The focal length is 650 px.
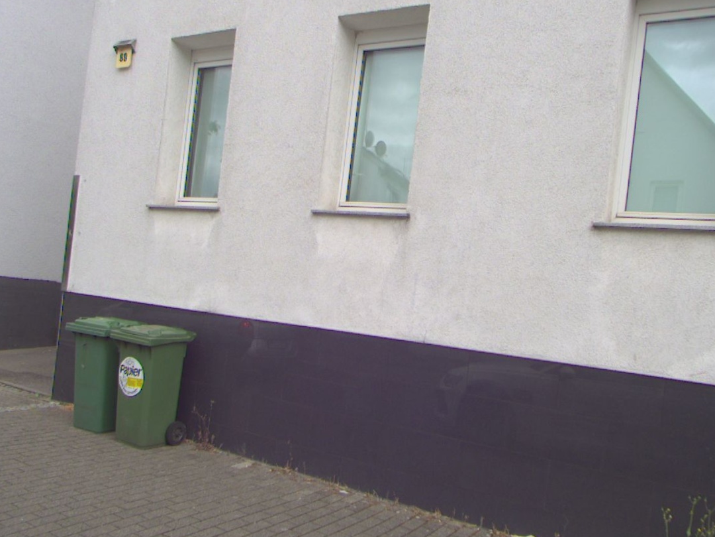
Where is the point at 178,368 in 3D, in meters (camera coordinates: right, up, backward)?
(-1.45, -0.79, -5.29)

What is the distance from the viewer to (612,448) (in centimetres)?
377

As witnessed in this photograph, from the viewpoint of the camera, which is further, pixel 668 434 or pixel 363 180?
pixel 363 180

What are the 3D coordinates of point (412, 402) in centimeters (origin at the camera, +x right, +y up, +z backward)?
(38, -90, -452)

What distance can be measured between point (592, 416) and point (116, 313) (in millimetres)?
4307

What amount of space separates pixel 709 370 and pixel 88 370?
4.63 metres

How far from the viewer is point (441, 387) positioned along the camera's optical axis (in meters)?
4.40

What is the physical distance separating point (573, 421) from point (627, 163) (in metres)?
1.64

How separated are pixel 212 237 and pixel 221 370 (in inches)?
43.1

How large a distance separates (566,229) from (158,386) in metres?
3.25

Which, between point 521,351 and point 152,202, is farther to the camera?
point 152,202

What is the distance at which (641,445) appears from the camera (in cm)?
371

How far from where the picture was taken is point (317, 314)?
5.00 metres

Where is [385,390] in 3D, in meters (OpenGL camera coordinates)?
(0.20, -0.83, -4.59)

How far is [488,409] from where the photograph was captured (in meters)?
4.19

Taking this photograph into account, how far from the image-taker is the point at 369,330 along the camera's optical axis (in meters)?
4.75

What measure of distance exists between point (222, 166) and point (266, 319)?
1341 millimetres

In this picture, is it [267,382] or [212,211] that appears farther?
[212,211]

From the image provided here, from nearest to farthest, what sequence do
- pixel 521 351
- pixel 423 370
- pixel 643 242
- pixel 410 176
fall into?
pixel 643 242, pixel 521 351, pixel 423 370, pixel 410 176

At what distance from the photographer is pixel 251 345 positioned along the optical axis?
17.3 feet

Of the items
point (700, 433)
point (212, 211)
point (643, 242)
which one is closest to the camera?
point (700, 433)

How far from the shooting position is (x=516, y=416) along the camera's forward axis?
4.10 meters

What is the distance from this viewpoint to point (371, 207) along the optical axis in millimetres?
5144
